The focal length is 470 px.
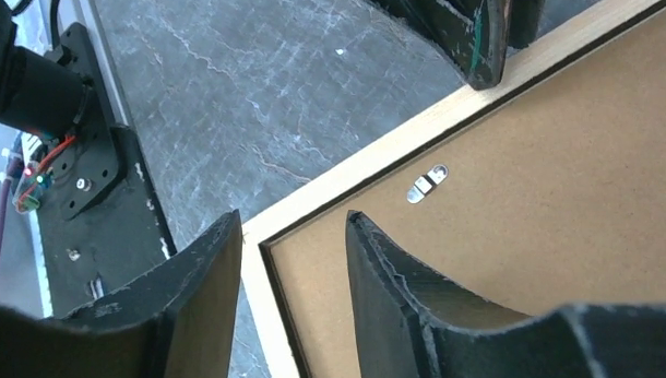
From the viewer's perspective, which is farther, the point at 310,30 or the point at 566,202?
the point at 310,30

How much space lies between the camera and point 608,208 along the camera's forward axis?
0.623ft

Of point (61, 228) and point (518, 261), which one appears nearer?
point (518, 261)

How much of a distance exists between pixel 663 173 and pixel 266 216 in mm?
173

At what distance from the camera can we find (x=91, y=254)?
0.334 meters

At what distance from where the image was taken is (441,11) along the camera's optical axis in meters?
0.181

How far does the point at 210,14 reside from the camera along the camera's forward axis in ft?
1.151

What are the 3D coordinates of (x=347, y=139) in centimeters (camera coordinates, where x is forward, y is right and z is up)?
(26.5, 0.8, 2.8)

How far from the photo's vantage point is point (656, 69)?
195mm

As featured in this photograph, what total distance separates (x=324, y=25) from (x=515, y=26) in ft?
0.422

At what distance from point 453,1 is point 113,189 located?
28.0 centimetres

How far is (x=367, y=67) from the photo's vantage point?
0.272 metres

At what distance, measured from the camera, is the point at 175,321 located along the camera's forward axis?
0.067 meters

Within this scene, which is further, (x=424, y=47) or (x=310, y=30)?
(x=310, y=30)

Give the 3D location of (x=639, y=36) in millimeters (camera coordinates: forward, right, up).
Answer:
(201, 126, 63)

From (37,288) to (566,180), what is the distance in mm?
371

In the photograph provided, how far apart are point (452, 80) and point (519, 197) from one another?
7.4 centimetres

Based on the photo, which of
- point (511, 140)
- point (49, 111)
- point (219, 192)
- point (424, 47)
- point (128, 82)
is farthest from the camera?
point (128, 82)

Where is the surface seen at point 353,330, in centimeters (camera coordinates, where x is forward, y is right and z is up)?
(22.4, 0.9, -6.6)

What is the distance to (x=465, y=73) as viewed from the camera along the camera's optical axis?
0.665 feet

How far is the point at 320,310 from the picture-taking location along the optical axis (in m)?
0.234

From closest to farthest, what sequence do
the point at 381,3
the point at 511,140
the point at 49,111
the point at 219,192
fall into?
the point at 381,3
the point at 511,140
the point at 219,192
the point at 49,111

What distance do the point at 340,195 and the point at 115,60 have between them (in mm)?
276
